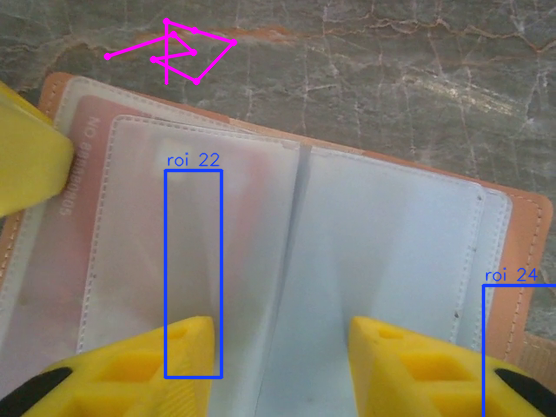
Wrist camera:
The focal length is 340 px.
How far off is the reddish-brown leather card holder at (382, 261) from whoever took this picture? 95 mm.
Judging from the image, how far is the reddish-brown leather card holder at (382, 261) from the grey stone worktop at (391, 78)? 60 mm.
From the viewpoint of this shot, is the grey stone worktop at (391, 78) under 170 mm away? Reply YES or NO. YES.
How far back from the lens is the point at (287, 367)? 95 mm.
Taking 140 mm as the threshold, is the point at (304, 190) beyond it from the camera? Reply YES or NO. NO.
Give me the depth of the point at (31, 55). 114 mm.
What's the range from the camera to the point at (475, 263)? 97 mm.
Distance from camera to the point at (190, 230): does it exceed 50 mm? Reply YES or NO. YES.
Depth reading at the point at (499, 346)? 102 mm.
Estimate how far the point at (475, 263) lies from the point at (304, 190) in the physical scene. 54 mm.
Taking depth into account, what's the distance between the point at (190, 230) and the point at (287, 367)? 47 mm.
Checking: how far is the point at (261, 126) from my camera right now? 110 mm.
